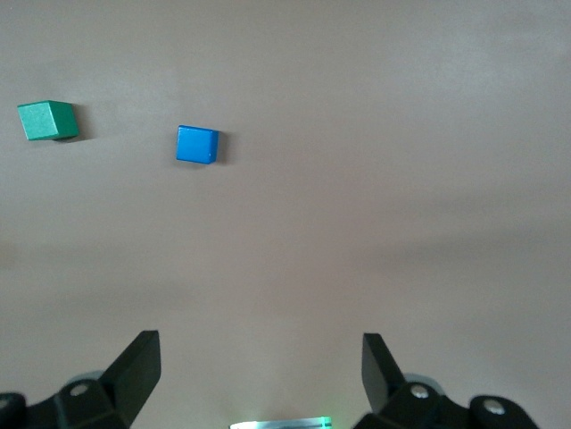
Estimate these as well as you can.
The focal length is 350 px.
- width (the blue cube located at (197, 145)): 0.060 m.
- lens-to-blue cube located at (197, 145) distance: 0.496 m.
